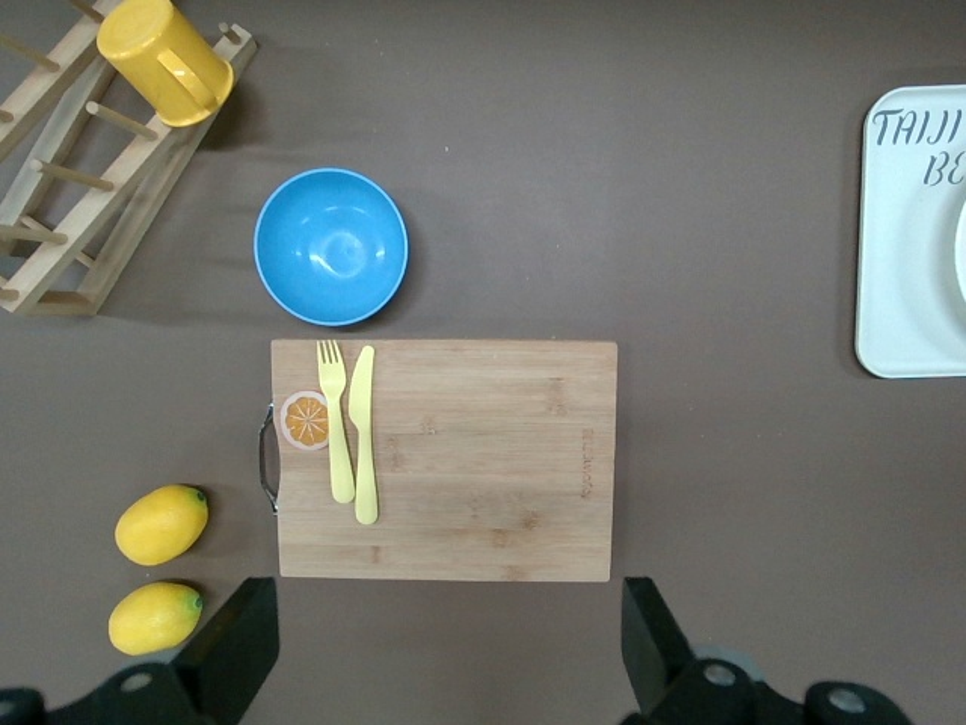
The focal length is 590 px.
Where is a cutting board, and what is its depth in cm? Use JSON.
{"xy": [494, 431], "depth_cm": 55.9}
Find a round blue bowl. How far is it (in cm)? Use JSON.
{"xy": [329, 233], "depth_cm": 54.0}
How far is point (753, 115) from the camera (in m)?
0.536
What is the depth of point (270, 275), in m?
0.515
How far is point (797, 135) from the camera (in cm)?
53.7
